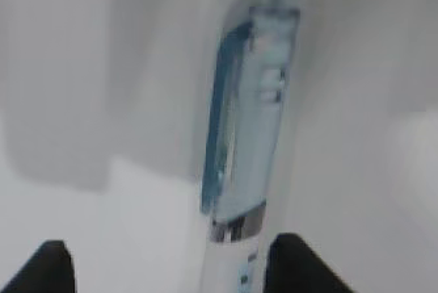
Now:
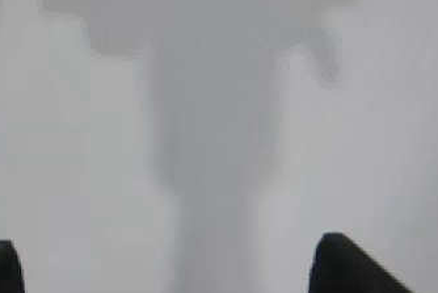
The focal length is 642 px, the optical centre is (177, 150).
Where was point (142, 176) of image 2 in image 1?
out of view
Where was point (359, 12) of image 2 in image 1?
out of view
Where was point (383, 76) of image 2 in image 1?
out of view
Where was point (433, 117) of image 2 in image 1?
out of view
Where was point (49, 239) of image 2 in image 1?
out of view
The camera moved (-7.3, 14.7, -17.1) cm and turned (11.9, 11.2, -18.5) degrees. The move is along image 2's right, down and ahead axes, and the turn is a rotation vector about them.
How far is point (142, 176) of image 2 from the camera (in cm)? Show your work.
In image 1: out of view, so can't triangulate
Depth ≈ 32.2 cm
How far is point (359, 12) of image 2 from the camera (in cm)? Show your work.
In image 1: out of view, so can't triangulate
Depth ≈ 32.1 cm
